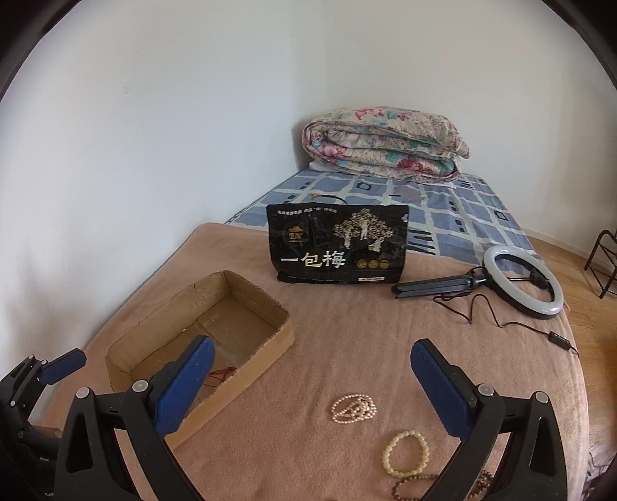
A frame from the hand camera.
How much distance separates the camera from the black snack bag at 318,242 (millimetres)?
398 mm
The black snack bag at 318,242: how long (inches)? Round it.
9 in
